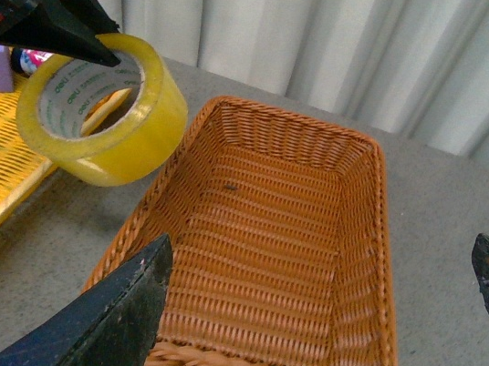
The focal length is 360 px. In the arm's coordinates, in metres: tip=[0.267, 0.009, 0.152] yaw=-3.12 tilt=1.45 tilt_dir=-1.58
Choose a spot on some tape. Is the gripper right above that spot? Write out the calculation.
Tape: at (61, 93)
Going straight down, the gripper lands: below the picture
Gap right in the picture ≈ -0.167 m
Gap up in the picture ≈ 0.188 m
Picture right, in the arm's axes = (cos(yaw), sin(yaw)) = (cos(-3.12), sin(-3.12)) = (-1.000, -0.022)
Picture up, in the arm's axes = (-sin(yaw), cos(yaw)) = (0.022, -1.000)
Move = gap right × picture right + gap up × picture up = -0.167 × (-1.000, -0.022) + 0.188 × (0.022, -1.000) = (0.171, -0.184) m
Target = tip + move = (0.267, 0.009) + (0.171, -0.184) = (0.438, -0.175) m
Distance to move = √(0.171² + (-0.184)²) = 0.251 m
Lined up (within 0.02 m)? 0.251 ≥ 0.02, so no
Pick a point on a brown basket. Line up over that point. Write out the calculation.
Brown basket: at (268, 202)
Going straight down, the gripper lands: below the picture
Gap right in the picture ≈ 0.025 m
Gap up in the picture ≈ 0.257 m
Picture right, in the arm's axes = (cos(yaw), sin(yaw)) = (cos(-3.12), sin(-3.12)) = (-1.000, -0.022)
Picture up, in the arm's axes = (-sin(yaw), cos(yaw)) = (0.022, -1.000)
Move = gap right × picture right + gap up × picture up = 0.025 × (-1.000, -0.022) + 0.257 × (0.022, -1.000) = (-0.019, -0.258) m
Target = tip + move = (0.267, 0.009) + (-0.019, -0.258) = (0.248, -0.249) m
Distance to move = √((-0.019)² + (-0.258)²) = 0.259 m
Lined up already (within 0.02 m)? 0.259 ≥ 0.02, so no
